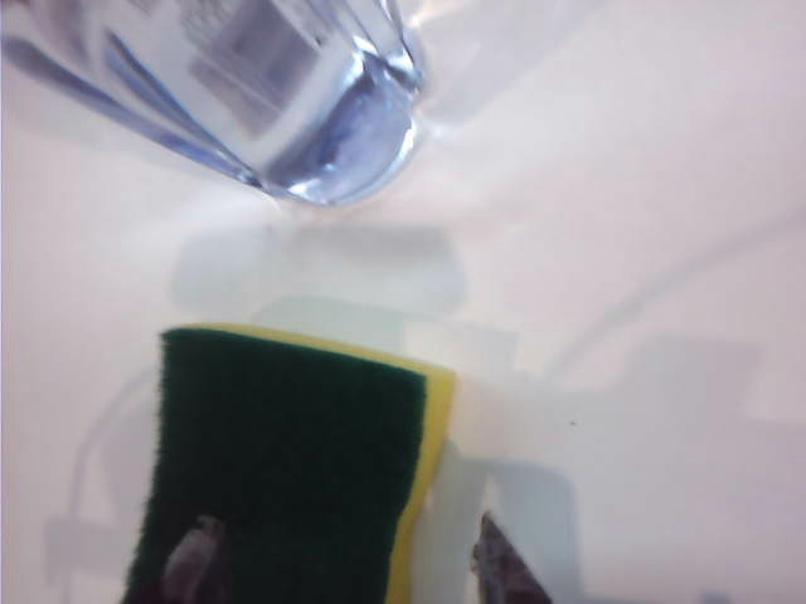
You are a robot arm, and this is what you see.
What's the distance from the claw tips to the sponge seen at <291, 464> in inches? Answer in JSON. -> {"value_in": 1.6}
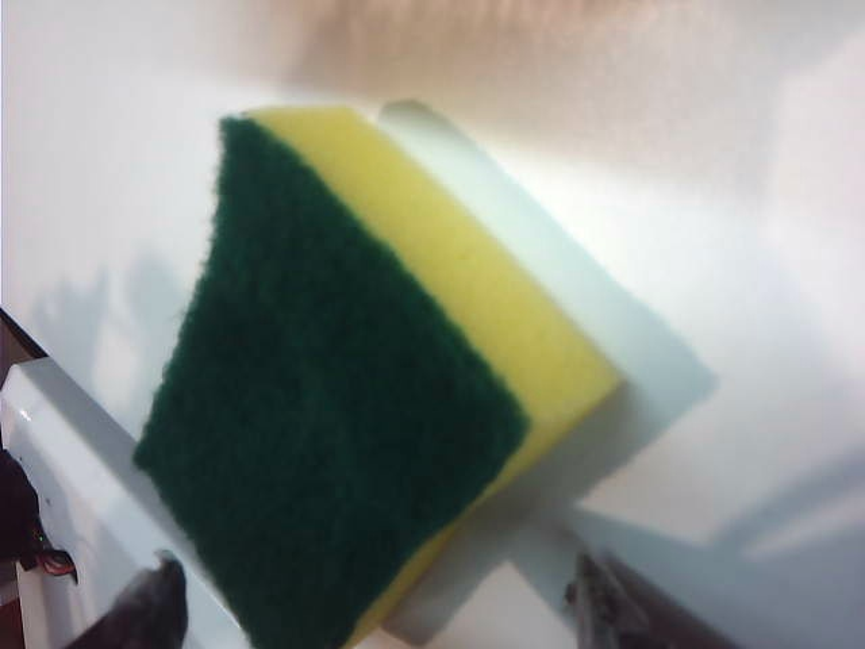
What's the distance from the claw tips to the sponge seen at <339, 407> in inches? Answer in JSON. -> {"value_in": 1.0}
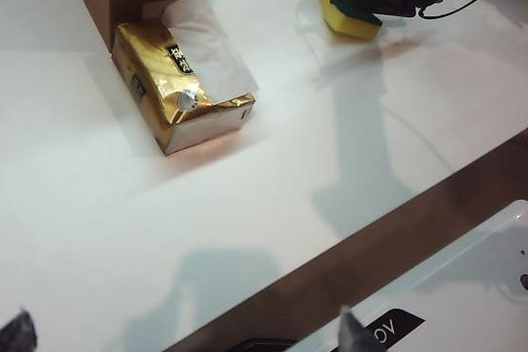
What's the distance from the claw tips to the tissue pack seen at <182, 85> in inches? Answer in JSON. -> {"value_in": 14.0}
